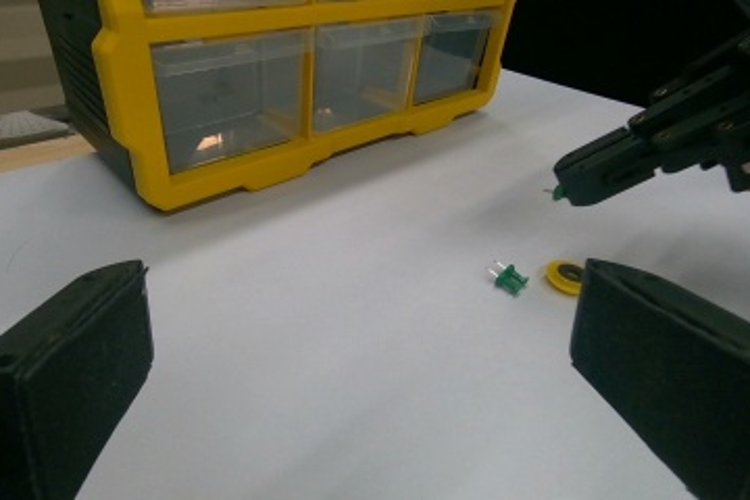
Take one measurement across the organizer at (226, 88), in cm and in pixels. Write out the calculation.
Actual size ≈ 39.7 cm
Opposite edges: (67, 105), (484, 105)
Size in the image = 484 - 67 = 417 px
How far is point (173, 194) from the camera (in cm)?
29.0
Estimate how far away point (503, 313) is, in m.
0.243
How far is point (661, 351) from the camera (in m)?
0.069
